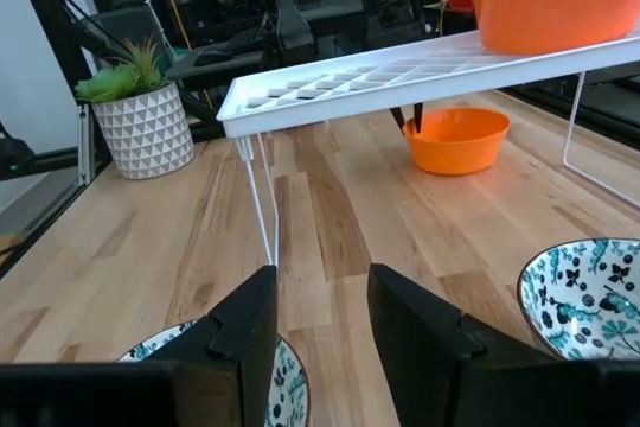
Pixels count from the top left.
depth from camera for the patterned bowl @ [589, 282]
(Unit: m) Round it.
about 0.23 meters
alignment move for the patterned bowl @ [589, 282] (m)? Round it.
right 0.17 meters and down 0.07 meters
